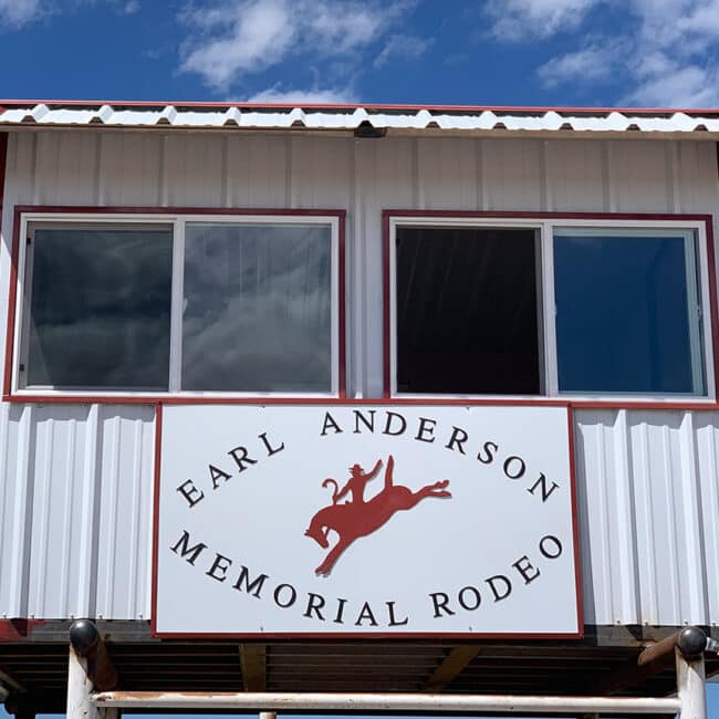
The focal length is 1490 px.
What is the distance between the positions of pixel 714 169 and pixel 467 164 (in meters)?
1.72

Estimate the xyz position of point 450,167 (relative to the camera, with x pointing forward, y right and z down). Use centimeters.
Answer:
(1020, 62, -131)

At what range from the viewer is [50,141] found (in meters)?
10.1

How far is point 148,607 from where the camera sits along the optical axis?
30.1 feet

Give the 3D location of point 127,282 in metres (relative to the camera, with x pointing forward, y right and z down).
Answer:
(9.98, -1.55, -0.51)

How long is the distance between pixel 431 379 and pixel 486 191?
4.39 feet

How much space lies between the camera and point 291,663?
37.1ft

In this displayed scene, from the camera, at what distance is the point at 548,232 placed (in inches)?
399

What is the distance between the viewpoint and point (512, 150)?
10250mm

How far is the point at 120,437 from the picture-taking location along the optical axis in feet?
31.0

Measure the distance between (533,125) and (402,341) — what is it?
1.69m

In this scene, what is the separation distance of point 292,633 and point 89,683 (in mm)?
1252

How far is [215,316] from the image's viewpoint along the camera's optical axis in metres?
9.95

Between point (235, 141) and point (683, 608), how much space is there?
4.28m

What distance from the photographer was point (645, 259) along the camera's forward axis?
10242 millimetres

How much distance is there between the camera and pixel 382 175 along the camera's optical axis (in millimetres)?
10156

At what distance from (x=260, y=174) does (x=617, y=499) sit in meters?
3.22

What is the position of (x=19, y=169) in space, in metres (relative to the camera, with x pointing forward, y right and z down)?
(10.07, -2.30, -1.28)
